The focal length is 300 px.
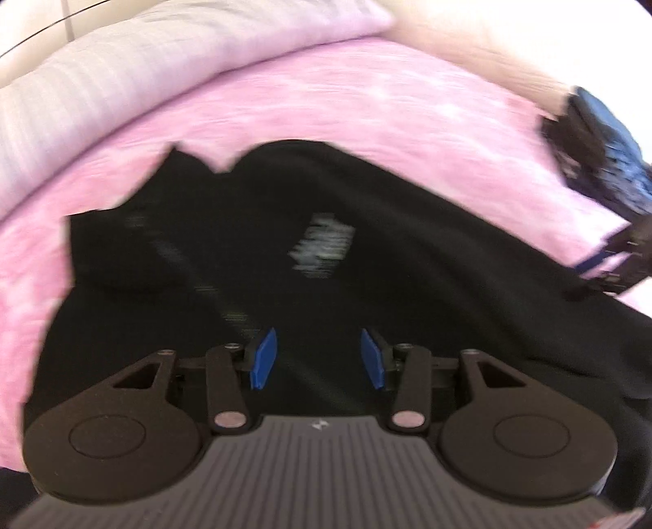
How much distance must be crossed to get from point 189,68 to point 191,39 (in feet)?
0.24

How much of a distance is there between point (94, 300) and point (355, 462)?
24.7 cm

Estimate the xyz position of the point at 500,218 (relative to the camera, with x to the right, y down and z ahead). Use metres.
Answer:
(0.211, -0.053, 0.313)

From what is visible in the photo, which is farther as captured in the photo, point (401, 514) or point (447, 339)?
point (447, 339)

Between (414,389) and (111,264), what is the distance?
0.815 feet

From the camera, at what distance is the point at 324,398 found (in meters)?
0.18

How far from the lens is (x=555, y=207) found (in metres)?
0.33

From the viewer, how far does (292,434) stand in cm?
5.7

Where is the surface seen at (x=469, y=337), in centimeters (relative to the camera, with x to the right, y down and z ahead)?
(10.6, 5.5, 19.6)

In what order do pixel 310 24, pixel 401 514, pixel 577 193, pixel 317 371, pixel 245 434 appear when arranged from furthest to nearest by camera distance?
pixel 310 24 > pixel 577 193 > pixel 317 371 > pixel 245 434 > pixel 401 514

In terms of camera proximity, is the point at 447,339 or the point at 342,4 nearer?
the point at 447,339

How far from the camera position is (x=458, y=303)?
0.21 m

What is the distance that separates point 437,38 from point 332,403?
94.2 centimetres

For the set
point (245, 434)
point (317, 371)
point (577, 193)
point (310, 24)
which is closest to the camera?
point (245, 434)

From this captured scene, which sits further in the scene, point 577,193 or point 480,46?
point 480,46

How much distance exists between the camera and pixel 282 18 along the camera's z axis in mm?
478

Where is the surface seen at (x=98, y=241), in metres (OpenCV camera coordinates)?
(-0.209, -0.019, 0.223)

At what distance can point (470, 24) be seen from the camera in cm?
56.5

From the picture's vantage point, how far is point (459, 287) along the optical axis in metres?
0.21

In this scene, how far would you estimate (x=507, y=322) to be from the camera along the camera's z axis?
0.19 m

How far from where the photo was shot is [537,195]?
1.124ft

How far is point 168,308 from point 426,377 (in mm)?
191

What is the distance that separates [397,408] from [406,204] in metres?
0.22
